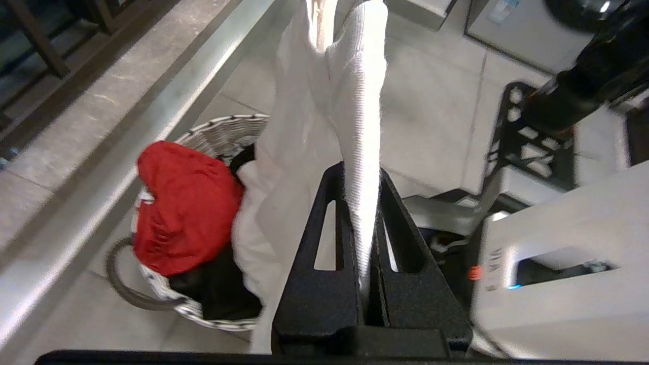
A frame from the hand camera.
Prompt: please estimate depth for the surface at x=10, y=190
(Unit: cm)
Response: 53.3

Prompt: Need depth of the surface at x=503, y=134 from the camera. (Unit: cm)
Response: 56.7

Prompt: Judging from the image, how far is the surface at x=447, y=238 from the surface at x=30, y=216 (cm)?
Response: 76.0

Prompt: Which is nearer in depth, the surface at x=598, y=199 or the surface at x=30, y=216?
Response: surface at x=598, y=199

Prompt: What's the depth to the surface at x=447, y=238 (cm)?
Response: 69.6

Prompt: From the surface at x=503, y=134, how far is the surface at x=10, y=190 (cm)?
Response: 83.1

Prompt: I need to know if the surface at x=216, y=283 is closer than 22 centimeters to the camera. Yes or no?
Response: no

